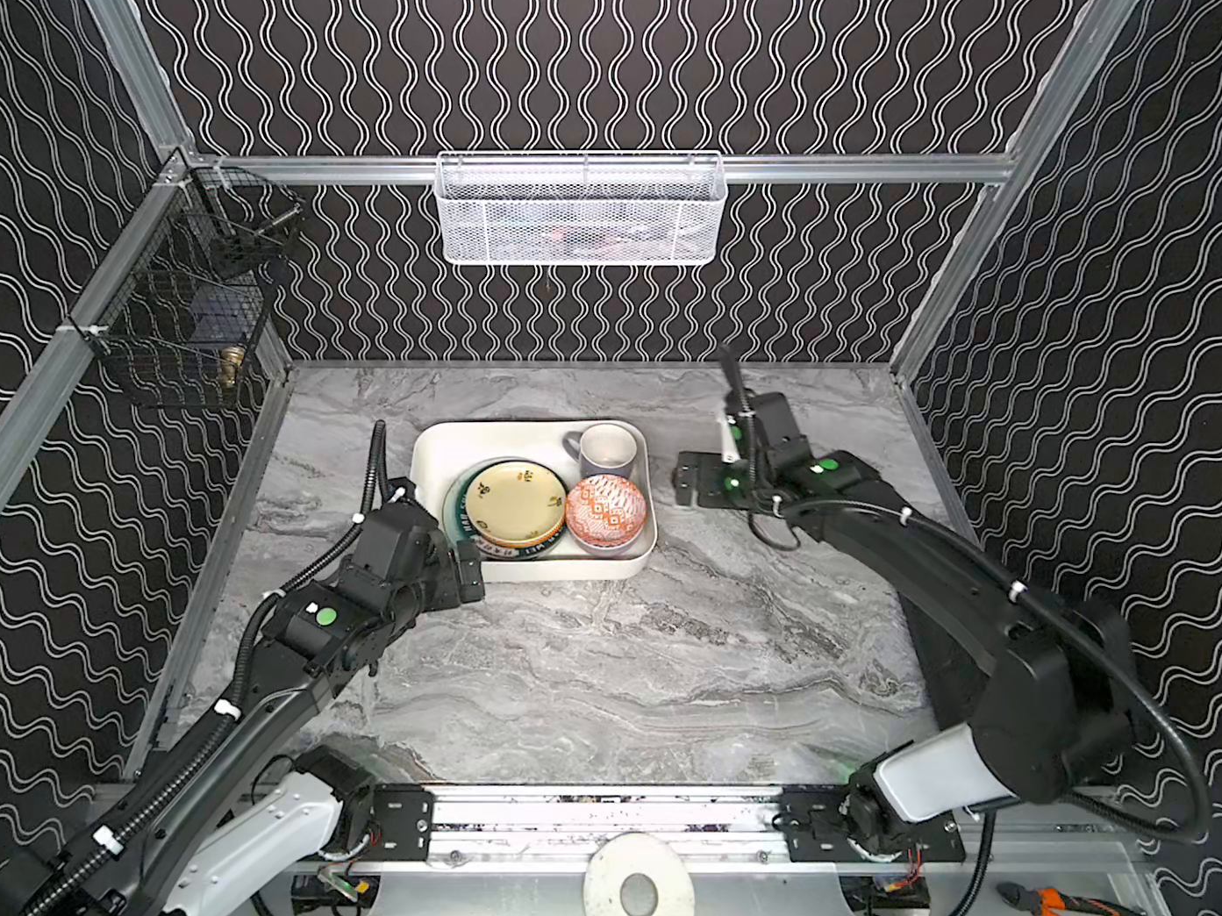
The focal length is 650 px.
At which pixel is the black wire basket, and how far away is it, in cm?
(181, 325), 95.6 cm
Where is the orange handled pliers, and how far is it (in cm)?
(1050, 905), 70.1 cm
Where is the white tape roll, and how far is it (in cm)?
(613, 858), 73.4 cm
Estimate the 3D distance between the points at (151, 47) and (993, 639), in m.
1.109
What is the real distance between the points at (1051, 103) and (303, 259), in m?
1.105
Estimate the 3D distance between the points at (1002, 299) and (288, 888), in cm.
123.3
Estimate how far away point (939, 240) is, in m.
1.058
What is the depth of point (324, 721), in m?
0.837
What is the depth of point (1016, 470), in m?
0.956
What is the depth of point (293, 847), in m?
0.590
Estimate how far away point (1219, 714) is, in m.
0.648
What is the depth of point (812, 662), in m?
0.884
